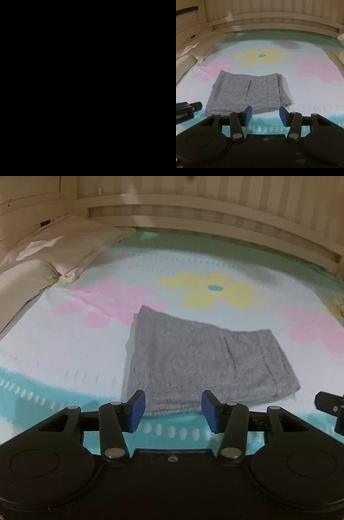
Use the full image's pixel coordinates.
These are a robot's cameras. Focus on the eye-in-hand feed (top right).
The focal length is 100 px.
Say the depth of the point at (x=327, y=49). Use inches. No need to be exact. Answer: 26 in.
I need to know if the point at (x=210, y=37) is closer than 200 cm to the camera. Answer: Yes.
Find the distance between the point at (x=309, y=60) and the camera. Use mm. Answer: 538 mm.
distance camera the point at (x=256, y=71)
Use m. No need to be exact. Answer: 0.50 m.
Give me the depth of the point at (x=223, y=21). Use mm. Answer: 964 mm.
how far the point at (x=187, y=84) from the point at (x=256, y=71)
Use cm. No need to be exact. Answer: 44 cm.
